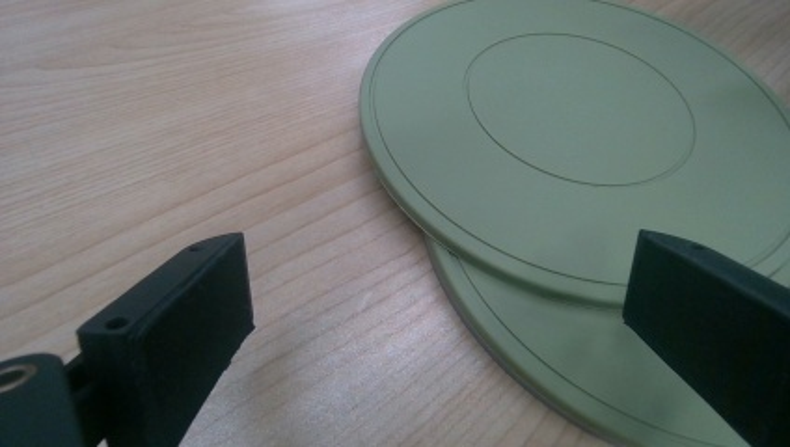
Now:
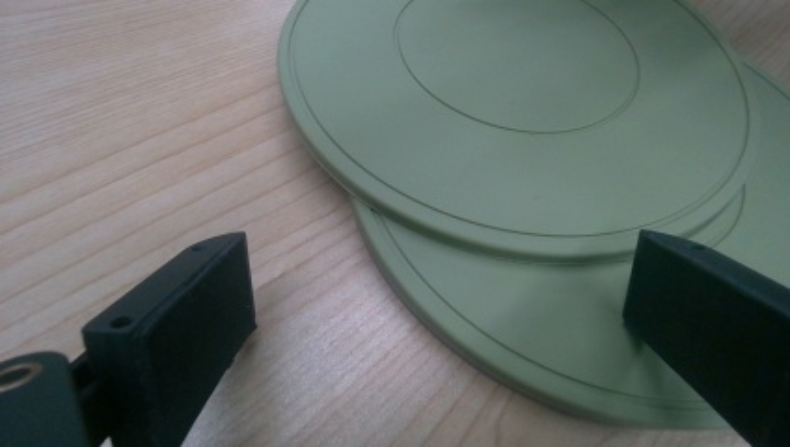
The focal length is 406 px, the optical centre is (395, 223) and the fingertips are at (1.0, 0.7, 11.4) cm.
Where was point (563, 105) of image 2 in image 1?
[622, 160]
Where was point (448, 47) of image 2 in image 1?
[513, 100]
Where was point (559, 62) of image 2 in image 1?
[617, 118]
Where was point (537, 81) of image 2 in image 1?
[597, 135]
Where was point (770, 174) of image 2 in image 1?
out of view
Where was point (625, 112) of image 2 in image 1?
[681, 169]
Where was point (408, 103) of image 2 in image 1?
[475, 148]
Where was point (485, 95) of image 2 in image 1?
[548, 147]
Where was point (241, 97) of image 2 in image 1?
[322, 140]
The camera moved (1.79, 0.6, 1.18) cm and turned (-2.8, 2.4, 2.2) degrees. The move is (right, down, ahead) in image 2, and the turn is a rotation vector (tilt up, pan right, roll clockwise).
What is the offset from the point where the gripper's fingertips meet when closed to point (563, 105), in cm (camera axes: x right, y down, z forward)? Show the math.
In image 1: (622, 160)
Lens distortion: small
Without the rotation = (622, 160) rotated by (2.8, -2.4, -2.2) degrees = (599, 133)
Shift in x = 599 − 563 = 36 px
Pixels from centre = 599 − 395 = 204 px
Depth = (focal length × move right − pixels from centre × move ahead) ÷ shift = (406 × 1.79 − 204 × 1.18) ÷ 36 = (726.74 − 240.72) ÷ 36 = 486.02 ÷ 36 = 13.5 cm
Right of the camera = (x − centre x) × depth ÷ focal length = (563 − 395) × 13.5 ÷ 406 = 5.6 cm
Down from the camera = (y − centre y) × depth ÷ focal length = (105 − 223) × 13.5 ÷ 406 = -3.9 cm
Offset = (right, down, depth) − fingertips = (5.6, -3.9, 13.5) − (1.0, 0.7, 11.4) = (4.6, -4.6, 2.1) cm
If I closed now, would that point be between the fingertips? no
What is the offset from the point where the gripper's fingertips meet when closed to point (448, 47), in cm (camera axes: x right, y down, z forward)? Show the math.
In image 1: (513, 100)
Lens distortion: small
Without the rotation = (513, 100) rotated by (2.8, -2.4, -2.2) degrees = (491, 75)
Shift in x = 491 − 448 = 43 px
Pixels from centre = 491 − 395 = 96 px
Depth = (focal length × move right − pixels from centre × move ahead) ÷ shift = (406 × 1.79 − 96 × 1.18) ÷ 43 = (726.74 − 113.28) ÷ 43 = 613.46 ÷ 43 = 14.3 cm
Right of the camera = (x − centre x) × depth ÷ focal length = (448 − 395) × 14.3 ÷ 406 = 1.9 cm
Down from the camera = (y − centre y) × depth ÷ focal length = (47 − 223) × 14.3 ÷ 406 = -6.2 cm
Offset = (right, down, depth) − fingertips = (1.9, -6.2, 14.3) − (1.0, 0.7, 11.4) = (0.9, -6.9, 2.9) cm
If I closed now, would that point be between the fingertips? no
